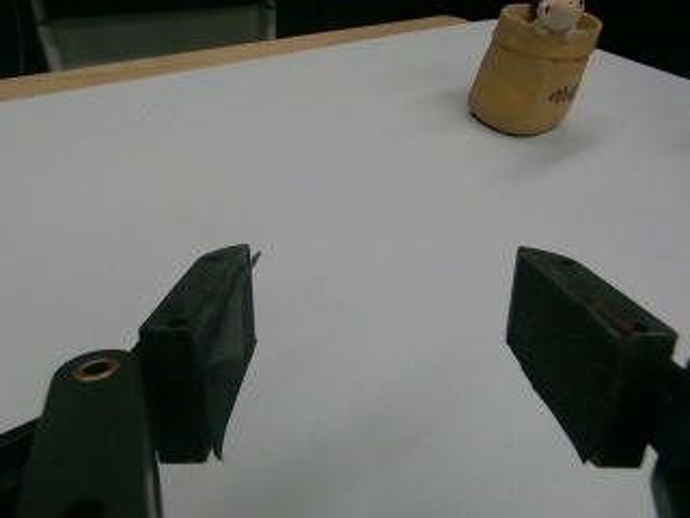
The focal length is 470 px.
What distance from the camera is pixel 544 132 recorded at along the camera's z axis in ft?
1.246

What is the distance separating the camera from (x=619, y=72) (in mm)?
520

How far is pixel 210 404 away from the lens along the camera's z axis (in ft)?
0.244

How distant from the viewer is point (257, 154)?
314mm

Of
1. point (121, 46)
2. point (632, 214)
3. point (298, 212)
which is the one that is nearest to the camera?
point (298, 212)

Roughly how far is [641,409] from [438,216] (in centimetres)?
21.5

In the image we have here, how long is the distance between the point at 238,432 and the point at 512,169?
0.853 ft

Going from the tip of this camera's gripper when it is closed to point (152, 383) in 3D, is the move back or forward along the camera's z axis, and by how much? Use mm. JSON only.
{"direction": "back", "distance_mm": 42}

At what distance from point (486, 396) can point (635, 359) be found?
5.02 inches

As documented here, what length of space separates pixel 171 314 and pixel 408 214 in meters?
0.217

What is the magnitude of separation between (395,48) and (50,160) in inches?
14.55

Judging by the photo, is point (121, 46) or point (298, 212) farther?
point (121, 46)

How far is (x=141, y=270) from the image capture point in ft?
0.727

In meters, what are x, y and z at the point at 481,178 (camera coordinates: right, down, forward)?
(0.092, -0.055, 0.318)

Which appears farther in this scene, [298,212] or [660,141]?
[660,141]

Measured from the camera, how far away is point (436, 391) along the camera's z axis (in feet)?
0.617

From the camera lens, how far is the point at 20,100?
338 millimetres

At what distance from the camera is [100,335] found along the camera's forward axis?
0.191 m

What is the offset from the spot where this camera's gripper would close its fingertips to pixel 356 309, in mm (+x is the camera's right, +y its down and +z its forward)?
(-2, 16, 103)

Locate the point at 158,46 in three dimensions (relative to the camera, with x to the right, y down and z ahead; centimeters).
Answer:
(-63.2, -71.9, 156.6)

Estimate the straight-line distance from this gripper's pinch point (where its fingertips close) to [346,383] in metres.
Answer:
0.084

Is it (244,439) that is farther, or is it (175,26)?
(175,26)

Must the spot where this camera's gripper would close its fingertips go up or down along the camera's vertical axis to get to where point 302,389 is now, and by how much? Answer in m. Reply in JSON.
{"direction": "down", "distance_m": 0.043}

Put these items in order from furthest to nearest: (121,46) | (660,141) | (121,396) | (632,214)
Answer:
(121,46), (660,141), (632,214), (121,396)

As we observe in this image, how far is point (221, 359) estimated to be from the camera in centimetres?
7.9

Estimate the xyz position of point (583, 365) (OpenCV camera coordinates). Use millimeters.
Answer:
(39, 18, 77)

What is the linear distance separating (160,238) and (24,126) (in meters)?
0.163
